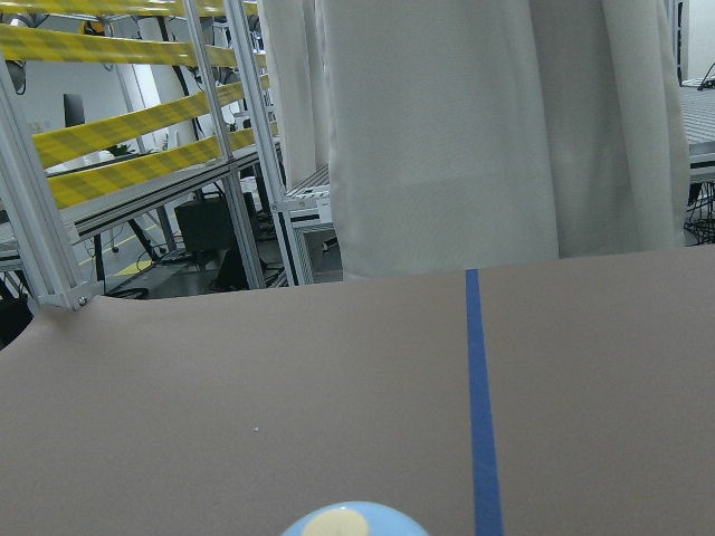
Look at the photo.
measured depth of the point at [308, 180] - 52.3 in
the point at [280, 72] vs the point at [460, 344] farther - the point at [280, 72]
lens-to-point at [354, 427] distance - 10.9 in
